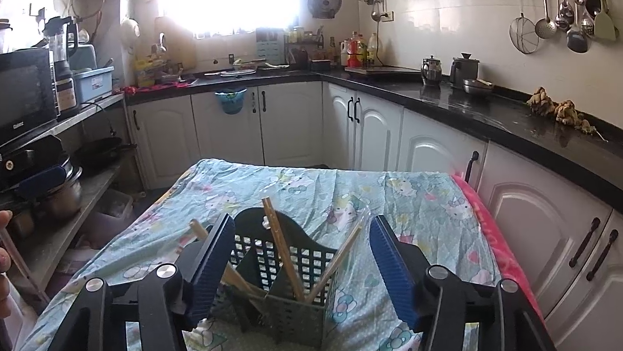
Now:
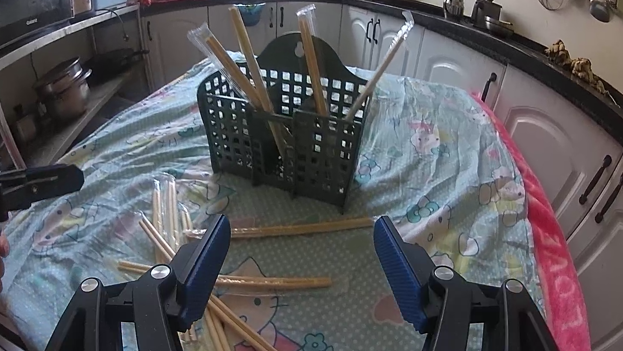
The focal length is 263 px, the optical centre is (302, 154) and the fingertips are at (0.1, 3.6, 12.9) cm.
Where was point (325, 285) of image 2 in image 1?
out of view
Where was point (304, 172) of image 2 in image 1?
[283, 328]
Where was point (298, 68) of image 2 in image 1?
[268, 237]
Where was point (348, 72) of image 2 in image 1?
[315, 243]
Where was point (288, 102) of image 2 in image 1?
[263, 263]
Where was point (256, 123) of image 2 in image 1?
[235, 296]
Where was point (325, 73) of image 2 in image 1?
[293, 243]
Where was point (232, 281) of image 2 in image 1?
out of view
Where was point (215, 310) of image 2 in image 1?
out of view
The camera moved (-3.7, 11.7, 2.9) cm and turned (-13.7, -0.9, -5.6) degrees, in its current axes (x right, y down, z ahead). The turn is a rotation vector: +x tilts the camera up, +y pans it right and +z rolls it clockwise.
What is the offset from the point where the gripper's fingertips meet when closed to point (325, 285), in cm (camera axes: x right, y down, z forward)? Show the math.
Match in image 1: out of view, so can't triangulate
Depth ≈ 20.3 cm
Right of the camera ≈ 2.0 cm
Down from the camera ≈ 11.1 cm
From the fingertips = (right, down, depth) - fingertips = (2.0, 11.1, 20.3) - (0.1, 3.6, 12.9) = (1.9, 7.5, 7.4) cm
Between the fingers? no
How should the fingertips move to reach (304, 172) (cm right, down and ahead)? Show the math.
Match in image 1: (283, 328)
Lens distortion: too large to triangulate
Depth ≈ 27.4 cm
Right of the camera = (x - centre x) * depth / focal length = (304 - 302) * 27.4 / 263 = 0.2 cm
Down from the camera = (y - centre y) * depth / focal length = (172 - 154) * 27.4 / 263 = 1.9 cm
From the fingertips = (right, down, depth) - fingertips = (0.2, 1.9, 27.4) - (0.1, 3.6, 12.9) = (0.1, -1.7, 14.5) cm
Between the fingers? no
